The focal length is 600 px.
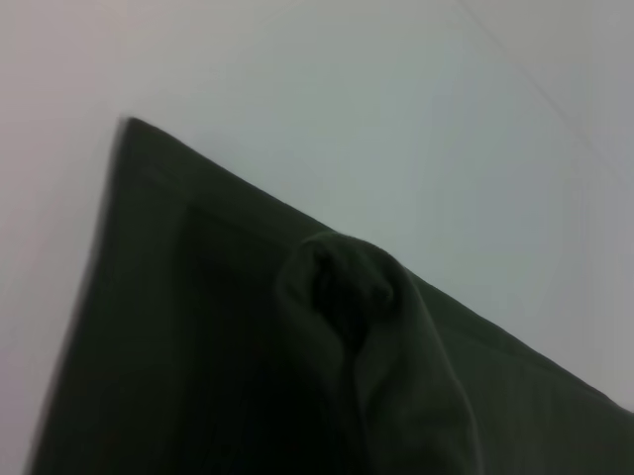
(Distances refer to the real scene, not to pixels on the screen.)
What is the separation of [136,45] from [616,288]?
0.424 metres

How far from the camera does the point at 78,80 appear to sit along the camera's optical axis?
20.2 cm

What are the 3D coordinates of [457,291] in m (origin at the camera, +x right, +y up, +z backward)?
(0.081, -0.028, -0.333)

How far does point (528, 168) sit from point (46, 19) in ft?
1.066

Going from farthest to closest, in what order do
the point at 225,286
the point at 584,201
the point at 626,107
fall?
the point at 626,107 → the point at 584,201 → the point at 225,286

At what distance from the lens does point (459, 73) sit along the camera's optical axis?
37.8 centimetres

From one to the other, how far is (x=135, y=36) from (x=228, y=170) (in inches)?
2.31

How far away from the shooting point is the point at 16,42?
190 millimetres

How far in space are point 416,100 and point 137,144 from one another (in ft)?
0.591

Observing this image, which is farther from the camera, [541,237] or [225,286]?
[541,237]

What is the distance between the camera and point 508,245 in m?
0.381

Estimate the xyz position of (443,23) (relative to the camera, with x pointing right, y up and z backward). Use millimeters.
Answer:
(82, 135, -377)

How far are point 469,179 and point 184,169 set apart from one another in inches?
7.80

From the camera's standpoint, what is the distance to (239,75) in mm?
252

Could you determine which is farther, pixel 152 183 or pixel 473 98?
pixel 473 98

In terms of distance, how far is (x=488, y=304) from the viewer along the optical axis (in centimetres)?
35.3

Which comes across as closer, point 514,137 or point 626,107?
point 514,137

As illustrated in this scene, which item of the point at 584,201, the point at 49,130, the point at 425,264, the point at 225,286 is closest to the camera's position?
the point at 49,130

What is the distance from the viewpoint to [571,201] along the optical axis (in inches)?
18.06

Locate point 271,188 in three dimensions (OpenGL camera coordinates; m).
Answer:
(-0.016, 0.022, -0.253)

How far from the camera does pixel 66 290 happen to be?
0.615ft

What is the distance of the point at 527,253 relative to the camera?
0.396 metres

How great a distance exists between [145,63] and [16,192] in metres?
0.069
